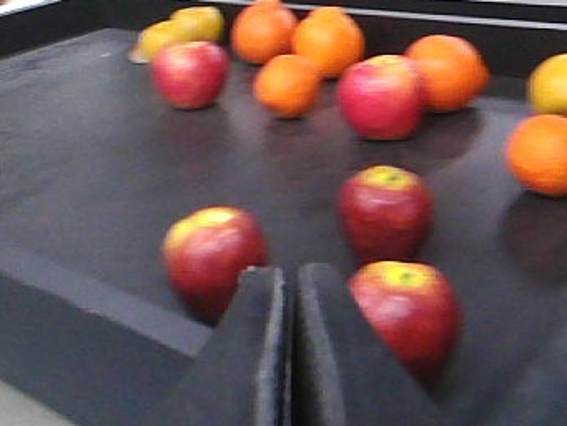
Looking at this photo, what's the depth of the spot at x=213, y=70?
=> 105.2 cm
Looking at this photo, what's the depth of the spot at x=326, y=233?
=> 73.1 cm
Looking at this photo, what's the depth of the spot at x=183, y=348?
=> 48.0 cm
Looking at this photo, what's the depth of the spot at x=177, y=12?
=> 140.9 cm
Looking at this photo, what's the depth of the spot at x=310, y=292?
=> 10.9 cm
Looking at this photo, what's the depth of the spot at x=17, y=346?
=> 60.6 cm
